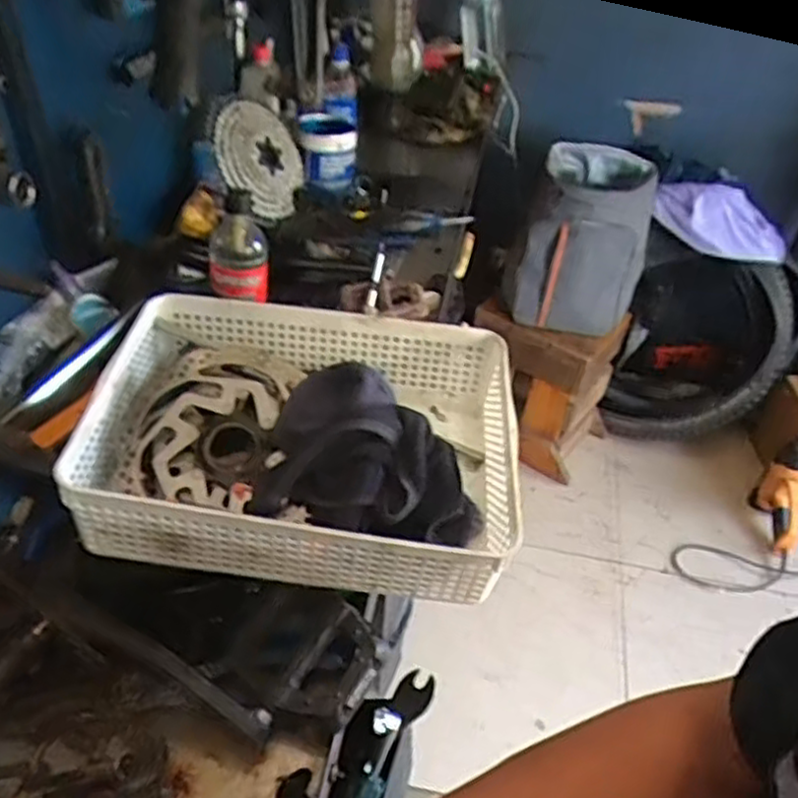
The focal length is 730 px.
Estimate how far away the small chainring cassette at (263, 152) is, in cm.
112.6
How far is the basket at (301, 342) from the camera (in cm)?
60.8
